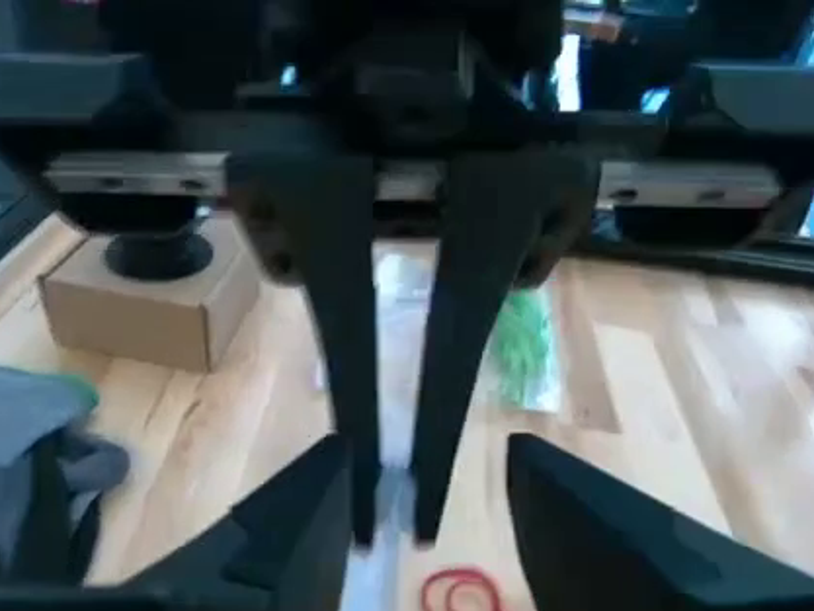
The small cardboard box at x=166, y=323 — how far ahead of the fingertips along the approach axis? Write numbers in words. ten inches
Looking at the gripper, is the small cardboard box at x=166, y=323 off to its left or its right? left
